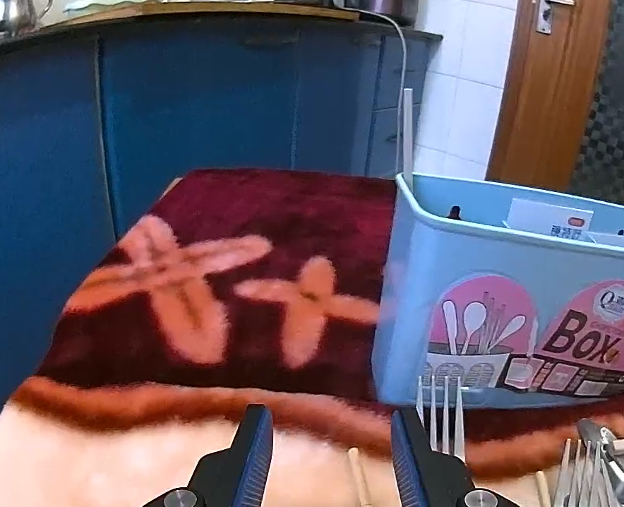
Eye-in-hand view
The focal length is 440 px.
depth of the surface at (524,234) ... 16.4 centimetres
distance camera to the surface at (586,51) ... 106.3 centimetres
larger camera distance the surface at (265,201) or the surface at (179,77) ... the surface at (179,77)
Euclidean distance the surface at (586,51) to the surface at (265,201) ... 125.1 centimetres
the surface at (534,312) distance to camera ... 18.2 centimetres
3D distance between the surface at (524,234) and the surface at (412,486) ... 12.2 centimetres
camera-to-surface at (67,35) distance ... 46.1 centimetres
